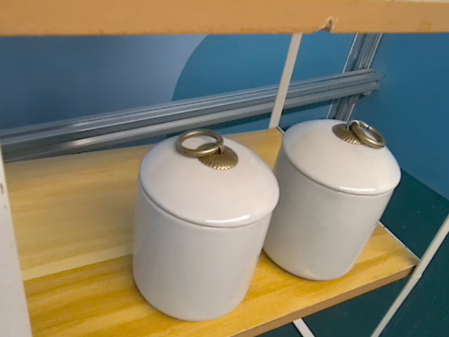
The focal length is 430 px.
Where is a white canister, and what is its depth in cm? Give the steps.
Location: (207, 185)
Edges: (165, 313), (223, 139)
Apparent span = √((223 - 165)² + (313 - 139)²) = 183 px
True span ≈ 9.4 cm
Distance = focal length · true span / apparent span = 430 · 9.4 / 183 = 22.1 cm
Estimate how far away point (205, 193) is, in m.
0.201
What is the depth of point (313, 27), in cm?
13.6
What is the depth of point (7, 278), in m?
0.136
